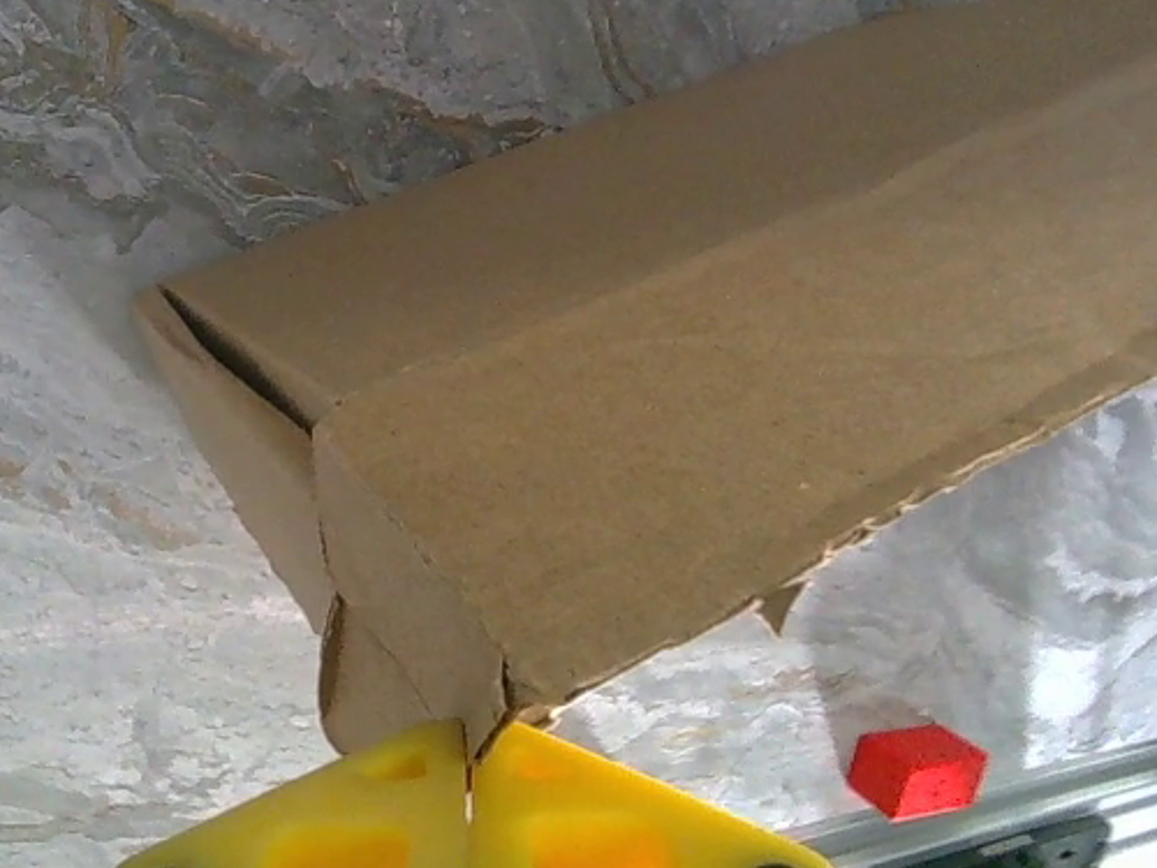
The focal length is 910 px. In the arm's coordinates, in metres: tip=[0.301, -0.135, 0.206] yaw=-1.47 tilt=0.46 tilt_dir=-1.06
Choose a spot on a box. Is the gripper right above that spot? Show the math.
Box: pixel (693, 383)
Spot straight below the gripper: (186, 395)
Offset right in the picture ≈ 0.037 m
Offset up in the picture ≈ 0.034 m
Picture right, in the arm's axes = (cos(yaw), sin(yaw)) = (cos(-1.47), sin(-1.47)) = (0.101, -0.995)
Picture up, in the arm's axes = (-sin(yaw), cos(yaw)) = (0.995, 0.101)
Move = offset right × picture right + offset up × picture up = 0.037 × (0.101, -0.995) + 0.034 × (0.995, 0.101) = (0.038, -0.033) m
New position = tip + move = (0.301, -0.135) + (0.038, -0.033) = (0.339, -0.168) m
Length of the move = √(0.038² + (-0.033)²) = 0.050 m
Lined up (within 0.02 m)? 0.050 ≥ 0.02, so no
